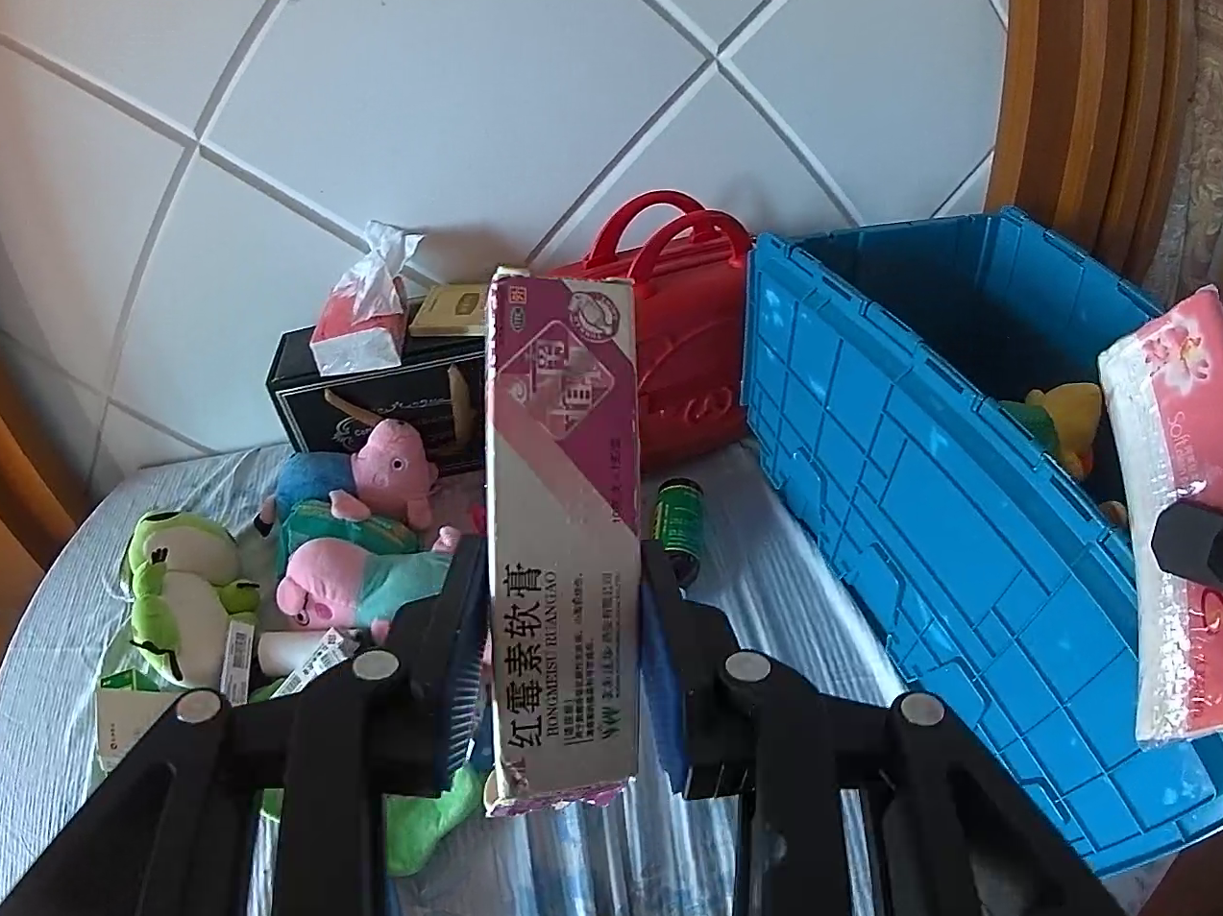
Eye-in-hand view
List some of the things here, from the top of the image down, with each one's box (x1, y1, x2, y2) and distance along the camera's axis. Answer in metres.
1. red plastic case: [552, 190, 752, 470], 0.569 m
2. red white tissue pack: [310, 221, 422, 376], 0.551 m
3. black box: [267, 328, 485, 474], 0.624 m
4. pink pig plush toy: [276, 420, 438, 531], 0.616 m
5. green frog plush toy: [124, 511, 258, 688], 0.504 m
6. pink pig plush toy: [276, 526, 460, 641], 0.479 m

